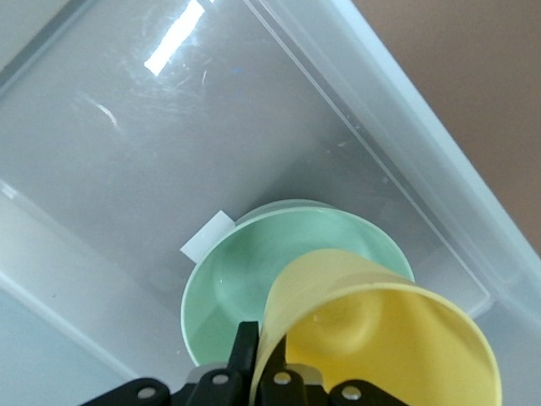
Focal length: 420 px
What's the difference between how far the surface at (x=335, y=54) is and how far the surface at (x=296, y=297) is from the camera? Use a full sentence.
The offset in depth of the surface at (x=335, y=54) relative to the surface at (x=296, y=297) is 5.6 cm.
What's the length of the vector from the bowl @ (x=225, y=285) to the cup @ (x=392, y=355)? Use a full sentence.
A straight line from the bowl @ (x=225, y=285) to the cup @ (x=392, y=355) would be 10.2 cm long.
Camera-wise, the cup @ (x=392, y=355) or the white label @ (x=203, y=239), which is closer? Use a full sentence.
Of the cup @ (x=392, y=355) and the white label @ (x=203, y=239), the lower depth value goes to the cup.
Range to the bowl @ (x=225, y=285)? Use a full sentence.
Looking through the camera, the bowl @ (x=225, y=285) is about 25.2 cm away.
Say the depth of the surface at (x=92, y=263). Use a full sentence.
By my estimate, the surface at (x=92, y=263) is 25.5 cm from the camera.
Judge whether the surface at (x=56, y=206) lies more than 12 cm away from the camera.
yes
